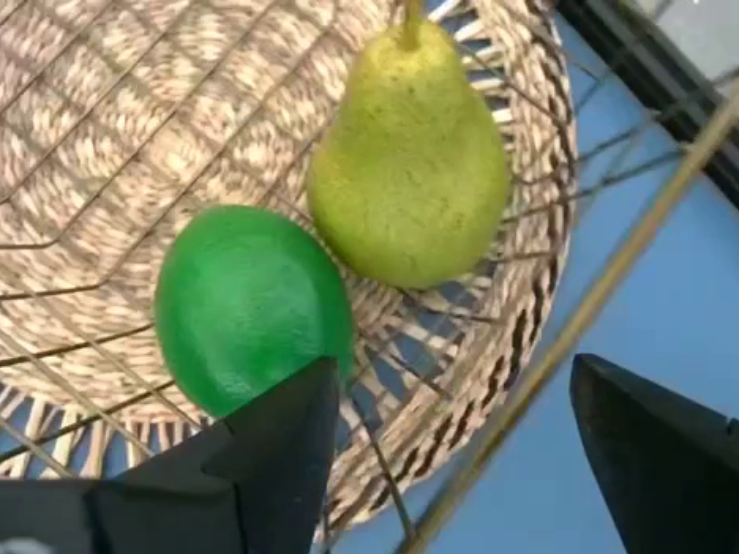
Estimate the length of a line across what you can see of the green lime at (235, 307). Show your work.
Real size ≈ 6.6 cm
Edges: (156, 328), (341, 279)
Size in pixels = sqrt((341 - 156)^2 + (328 - 279)^2) = 191 px
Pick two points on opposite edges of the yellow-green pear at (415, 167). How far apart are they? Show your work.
Real size ≈ 7.9 cm
Edges: (367, 277), (462, 63)
Size in pixels = sqrt((462 - 367)^2 + (277 - 63)^2) = 234 px
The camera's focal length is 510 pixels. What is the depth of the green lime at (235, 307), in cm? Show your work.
Distance from the camera = focal length * real size / size in pixels = 510 * 6.6 / 191 = 17.6 cm
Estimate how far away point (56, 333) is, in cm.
21.9
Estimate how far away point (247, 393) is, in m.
0.164
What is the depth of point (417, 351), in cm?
22.7
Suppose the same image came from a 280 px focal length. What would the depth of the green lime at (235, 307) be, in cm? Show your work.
Distance from the camera = focal length * real size / size in pixels = 280 * 6.6 / 191 = 9.7 cm
